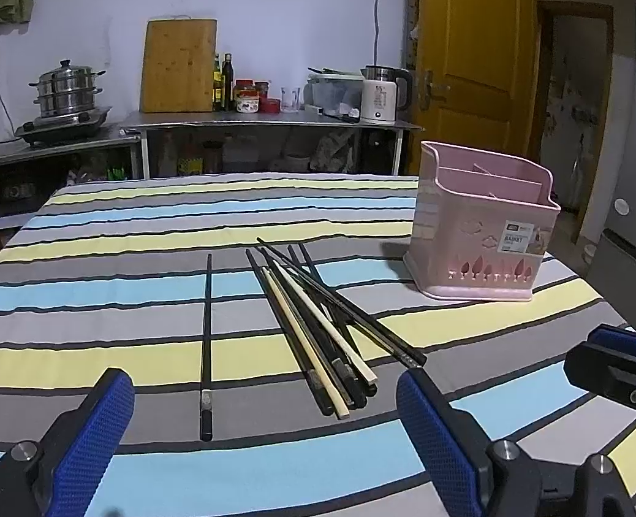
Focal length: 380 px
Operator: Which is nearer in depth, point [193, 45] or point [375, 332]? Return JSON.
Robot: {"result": "point [375, 332]"}
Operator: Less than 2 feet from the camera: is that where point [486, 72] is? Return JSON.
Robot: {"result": false}
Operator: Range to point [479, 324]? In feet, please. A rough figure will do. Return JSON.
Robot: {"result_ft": 1}
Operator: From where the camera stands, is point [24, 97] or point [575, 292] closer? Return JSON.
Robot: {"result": "point [575, 292]"}
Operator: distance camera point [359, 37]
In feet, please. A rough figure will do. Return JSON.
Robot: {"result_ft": 5}
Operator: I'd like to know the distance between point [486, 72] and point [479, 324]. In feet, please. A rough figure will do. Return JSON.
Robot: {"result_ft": 6}
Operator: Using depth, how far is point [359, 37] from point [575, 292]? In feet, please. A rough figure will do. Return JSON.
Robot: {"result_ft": 6}
